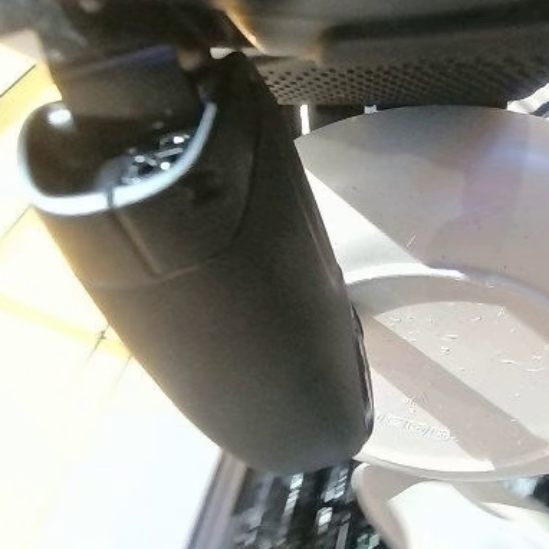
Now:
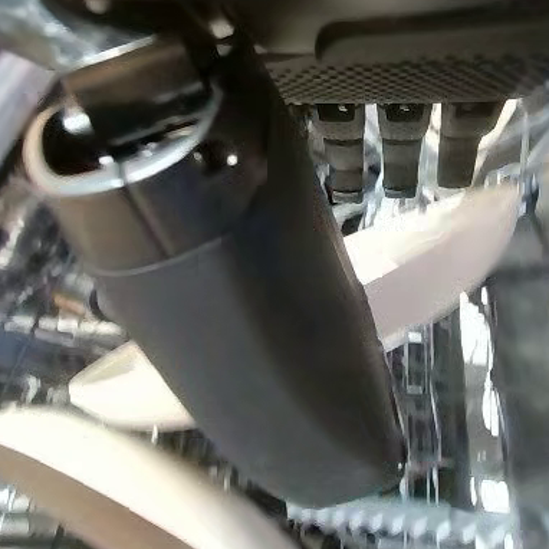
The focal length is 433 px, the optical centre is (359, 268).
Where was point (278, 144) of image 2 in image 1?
on the gripper
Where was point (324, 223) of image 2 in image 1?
on the gripper
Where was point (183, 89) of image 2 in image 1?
on the gripper
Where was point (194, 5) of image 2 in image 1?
on the gripper
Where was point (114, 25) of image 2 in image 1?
on the gripper
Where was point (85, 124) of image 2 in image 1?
on the gripper
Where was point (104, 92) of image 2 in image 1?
on the gripper
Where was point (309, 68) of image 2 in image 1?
on the gripper
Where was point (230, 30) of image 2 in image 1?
on the gripper
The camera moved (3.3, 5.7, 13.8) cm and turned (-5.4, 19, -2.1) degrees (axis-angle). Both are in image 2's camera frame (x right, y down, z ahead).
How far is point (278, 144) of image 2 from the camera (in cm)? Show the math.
Same point in image 1: it moves with the camera, so can't triangulate
Estimated depth ≈ 6.0 cm
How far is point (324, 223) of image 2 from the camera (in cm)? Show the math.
Same point in image 1: it moves with the camera, so can't triangulate
Estimated depth ≈ 7.3 cm
